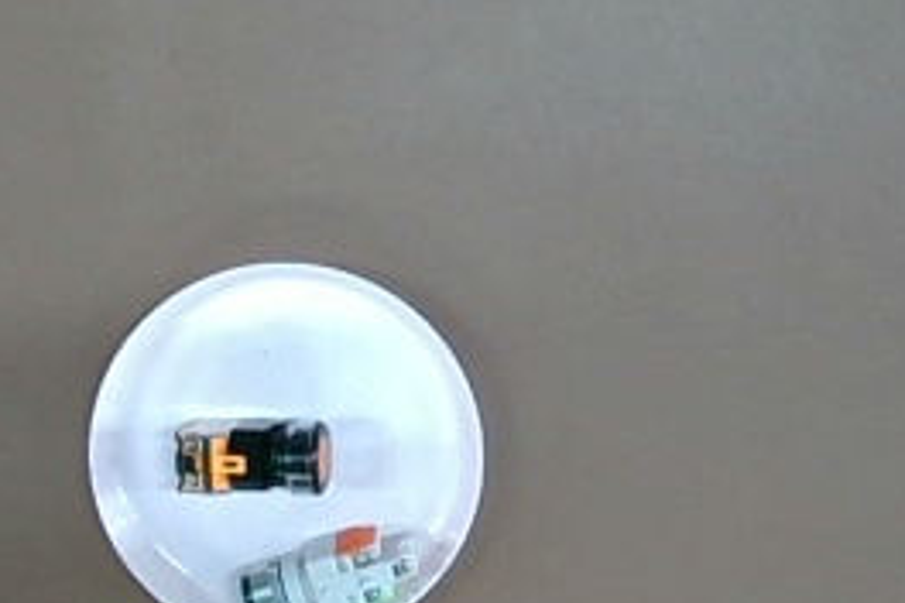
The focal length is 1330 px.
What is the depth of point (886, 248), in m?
0.617
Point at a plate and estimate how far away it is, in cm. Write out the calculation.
Location: (279, 337)
Edge pixels: (90, 455), (481, 455)
Size in pixels = 481 - 90 = 391 px
Physical size ≈ 18.4 cm
Distance from the camera = focal length × physical size / size in pixels = 1330 × 18.4 / 391 = 62.6 cm
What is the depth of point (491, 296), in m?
0.625
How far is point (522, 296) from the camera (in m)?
0.624
